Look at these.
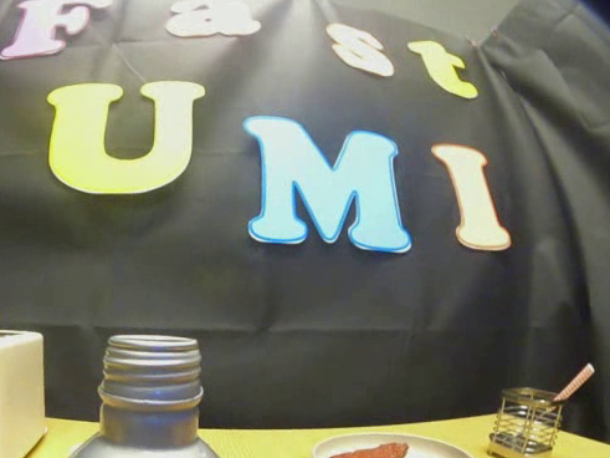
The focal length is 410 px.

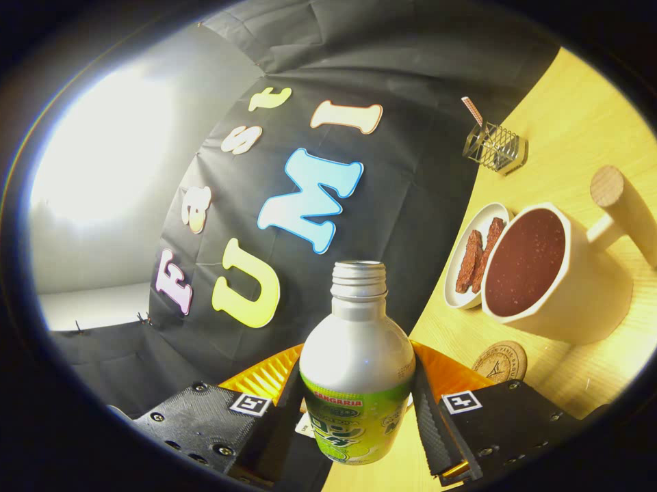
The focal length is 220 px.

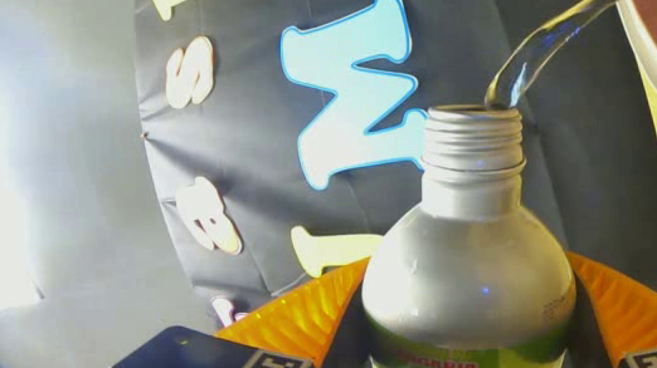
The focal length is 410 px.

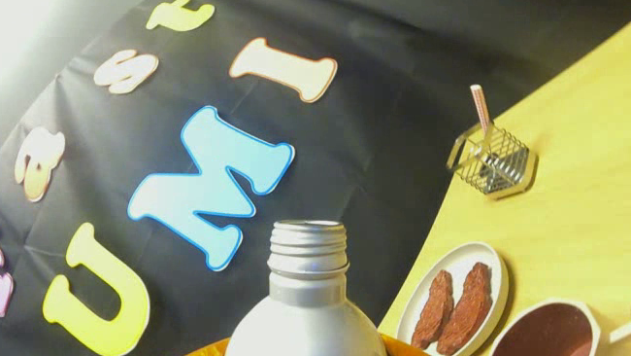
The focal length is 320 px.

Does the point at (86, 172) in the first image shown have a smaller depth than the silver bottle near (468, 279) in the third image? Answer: no
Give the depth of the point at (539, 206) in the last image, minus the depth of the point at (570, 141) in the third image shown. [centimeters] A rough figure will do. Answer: -18 centimeters
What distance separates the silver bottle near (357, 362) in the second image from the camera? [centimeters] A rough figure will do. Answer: 9 centimeters
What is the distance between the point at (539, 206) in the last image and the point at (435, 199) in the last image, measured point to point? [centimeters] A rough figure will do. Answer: 35 centimeters
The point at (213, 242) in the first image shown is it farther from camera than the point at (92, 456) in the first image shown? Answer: yes
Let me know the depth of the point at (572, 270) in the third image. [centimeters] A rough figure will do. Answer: 11 centimeters
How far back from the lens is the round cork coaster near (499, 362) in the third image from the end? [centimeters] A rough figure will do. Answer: 14 centimeters
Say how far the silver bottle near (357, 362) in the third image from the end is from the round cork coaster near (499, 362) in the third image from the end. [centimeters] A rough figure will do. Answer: 17 centimeters
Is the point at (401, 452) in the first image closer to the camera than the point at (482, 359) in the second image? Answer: no
